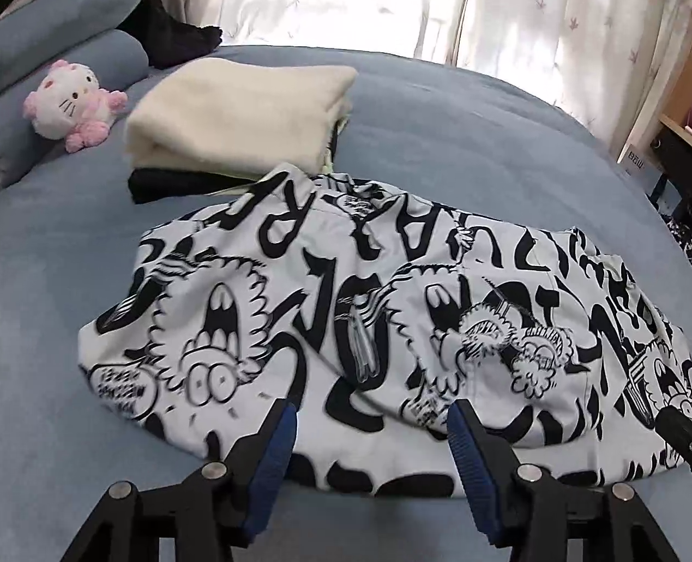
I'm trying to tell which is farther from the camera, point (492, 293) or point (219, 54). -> Point (219, 54).
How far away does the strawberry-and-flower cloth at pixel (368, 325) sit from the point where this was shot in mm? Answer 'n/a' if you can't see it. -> n/a
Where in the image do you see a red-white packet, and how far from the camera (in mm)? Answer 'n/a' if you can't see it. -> n/a
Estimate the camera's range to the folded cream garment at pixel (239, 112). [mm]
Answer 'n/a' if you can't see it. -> ~368 mm.
